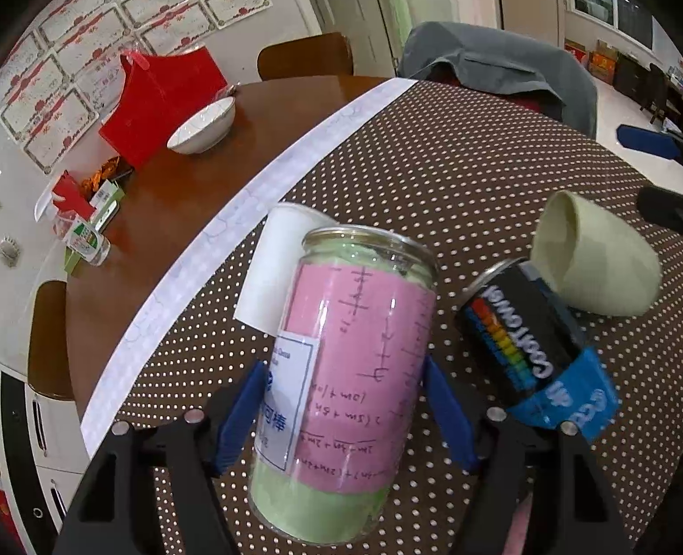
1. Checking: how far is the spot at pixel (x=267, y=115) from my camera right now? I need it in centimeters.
approx. 45.9cm
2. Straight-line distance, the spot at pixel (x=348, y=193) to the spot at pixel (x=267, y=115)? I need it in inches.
approx. 13.2in
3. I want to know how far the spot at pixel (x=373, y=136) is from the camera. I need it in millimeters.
approx. 322mm
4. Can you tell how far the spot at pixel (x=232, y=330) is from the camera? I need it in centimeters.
approx. 23.6cm
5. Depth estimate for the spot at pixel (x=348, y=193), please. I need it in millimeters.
approx. 277mm
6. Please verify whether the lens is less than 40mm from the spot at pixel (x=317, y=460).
no
